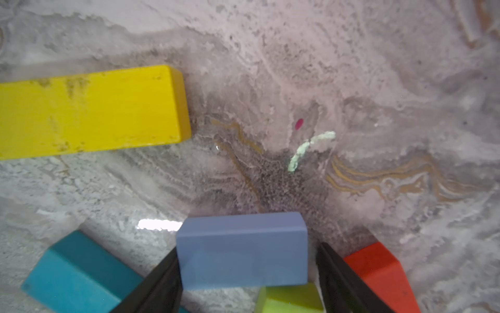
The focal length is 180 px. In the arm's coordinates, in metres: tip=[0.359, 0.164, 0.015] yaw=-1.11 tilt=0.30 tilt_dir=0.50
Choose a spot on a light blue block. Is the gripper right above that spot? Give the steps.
Light blue block: pixel (235, 250)
Spot straight below the gripper: (251, 253)
Gap right in the picture: about -0.007 m
Gap up in the picture: about 0.011 m
Picture right, in the arm's axes = (cos(yaw), sin(yaw)) = (cos(-1.11), sin(-1.11)) = (0.445, -0.896)
Picture up, in the arm's axes = (-sin(yaw), cos(yaw)) = (0.896, 0.445)
Move = gap right * picture right + gap up * picture up = -0.007 * (0.445, -0.896) + 0.011 * (0.896, 0.445) = (0.007, 0.011) m
Target = tip + move = (0.359, 0.164) + (0.007, 0.011) = (0.366, 0.175) m
Distance to move = sqrt(0.007^2 + 0.011^2) = 0.013 m
Lined up (within 0.02 m)? 0.013 < 0.02, so yes
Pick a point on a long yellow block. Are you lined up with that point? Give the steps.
Long yellow block: pixel (117, 109)
Spot straight below the gripper: (251, 253)
Gap right in the picture: about -0.053 m
Gap up in the picture: about 0.070 m
Picture right, in the arm's axes = (cos(yaw), sin(yaw)) = (cos(-1.11), sin(-1.11)) = (0.445, -0.896)
Picture up, in the arm's axes = (-sin(yaw), cos(yaw)) = (0.896, 0.445)
Move = gap right * picture right + gap up * picture up = -0.053 * (0.445, -0.896) + 0.070 * (0.896, 0.445) = (0.039, 0.079) m
Target = tip + move = (0.359, 0.164) + (0.039, 0.079) = (0.398, 0.243) m
Distance to move = sqrt(0.039^2 + 0.079^2) = 0.088 m
Lined up (within 0.02 m)? 0.088 >= 0.02, so no
